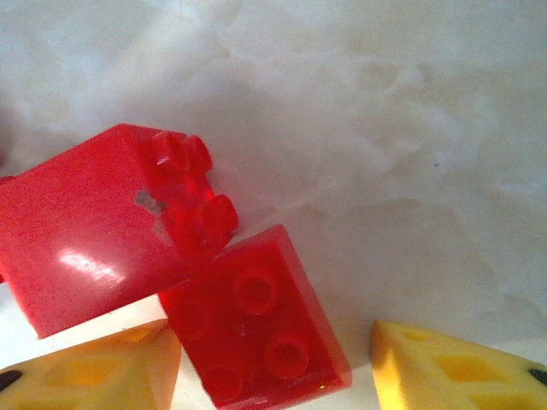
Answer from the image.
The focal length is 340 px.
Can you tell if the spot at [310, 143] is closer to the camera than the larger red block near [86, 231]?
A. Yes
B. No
B
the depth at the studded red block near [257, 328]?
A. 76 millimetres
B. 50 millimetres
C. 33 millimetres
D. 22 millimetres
A
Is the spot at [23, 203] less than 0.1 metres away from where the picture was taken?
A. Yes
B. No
A
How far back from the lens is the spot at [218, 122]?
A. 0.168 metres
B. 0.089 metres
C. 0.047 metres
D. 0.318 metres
B
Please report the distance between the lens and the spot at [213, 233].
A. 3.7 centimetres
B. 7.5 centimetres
B
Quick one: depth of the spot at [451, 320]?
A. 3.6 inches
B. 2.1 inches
A
